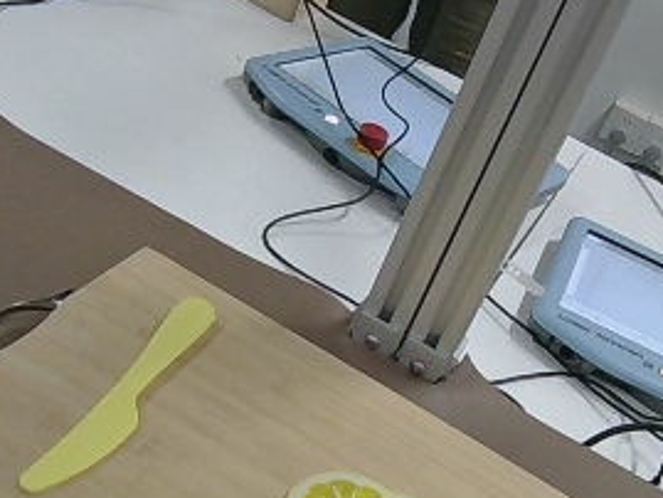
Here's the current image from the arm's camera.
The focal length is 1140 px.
Operator: Of the surface at [486, 412] and the surface at [309, 77], which sits deeper in the scene?
Robot: The surface at [309, 77]
Operator: Which is farther from the spot the photo was taken from, the surface at [8, 205] or the surface at [65, 420]?
Robot: The surface at [8, 205]
Operator: The surface at [166, 124] or the surface at [407, 467]: which one is nearer the camera?
Robot: The surface at [407, 467]
Operator: Estimate depth: the surface at [489, 188]. Measure in millimetres.
Robot: 624mm
Operator: How far is the surface at [166, 124] located from the surface at [8, 205], in millimetres?
Robot: 368mm
